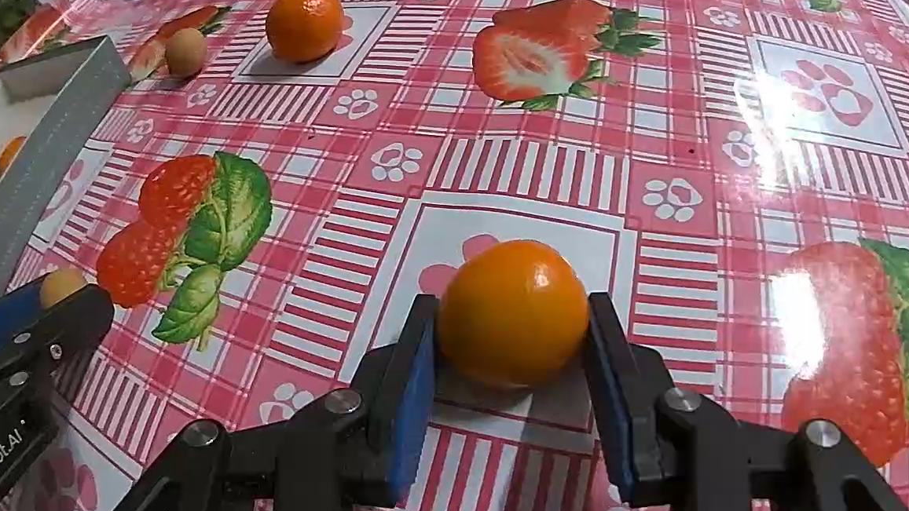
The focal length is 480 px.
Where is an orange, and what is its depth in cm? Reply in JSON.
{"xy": [514, 306], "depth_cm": 9.8}
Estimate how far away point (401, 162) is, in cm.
16.9
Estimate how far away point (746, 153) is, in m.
0.162
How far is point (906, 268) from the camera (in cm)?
12.5
